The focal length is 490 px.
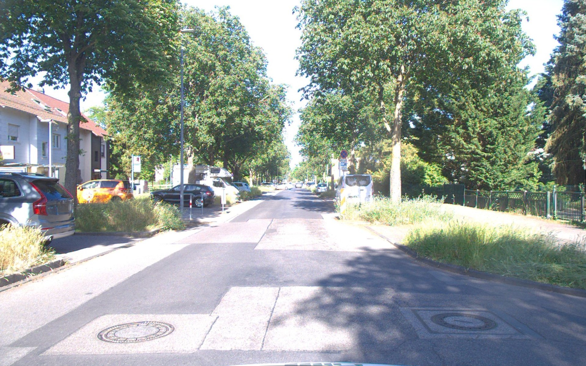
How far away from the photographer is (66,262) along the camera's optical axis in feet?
31.8

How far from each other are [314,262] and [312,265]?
0.79ft

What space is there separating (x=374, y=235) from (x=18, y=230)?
381 inches

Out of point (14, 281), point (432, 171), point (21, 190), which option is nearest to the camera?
point (14, 281)

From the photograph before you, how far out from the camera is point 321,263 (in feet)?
31.2

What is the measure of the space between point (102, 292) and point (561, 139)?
31.0 m

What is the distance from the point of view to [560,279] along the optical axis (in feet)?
25.4

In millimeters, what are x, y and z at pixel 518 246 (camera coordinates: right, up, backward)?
(4086, -1181, -9143)

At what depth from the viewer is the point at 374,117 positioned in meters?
33.6

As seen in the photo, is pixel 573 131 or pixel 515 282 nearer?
pixel 515 282

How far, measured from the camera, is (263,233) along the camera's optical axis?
15.6 metres

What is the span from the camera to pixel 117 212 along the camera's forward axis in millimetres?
16572

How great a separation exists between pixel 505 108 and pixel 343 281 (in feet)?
67.1

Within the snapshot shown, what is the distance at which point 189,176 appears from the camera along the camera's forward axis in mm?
35766

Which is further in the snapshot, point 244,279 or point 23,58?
point 23,58

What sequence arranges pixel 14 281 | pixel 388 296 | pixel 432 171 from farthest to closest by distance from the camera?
pixel 432 171, pixel 14 281, pixel 388 296

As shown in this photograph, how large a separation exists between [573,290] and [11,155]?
3732cm

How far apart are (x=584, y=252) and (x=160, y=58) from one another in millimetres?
12469

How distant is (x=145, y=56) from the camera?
15.0m

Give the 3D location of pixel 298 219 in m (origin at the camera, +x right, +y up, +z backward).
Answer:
(0.03, -1.60, -21.09)

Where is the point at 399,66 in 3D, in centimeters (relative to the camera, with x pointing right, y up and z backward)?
(381, 409, -1854)

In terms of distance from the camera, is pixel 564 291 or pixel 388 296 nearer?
pixel 388 296

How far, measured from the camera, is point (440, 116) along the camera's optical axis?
28.1 metres
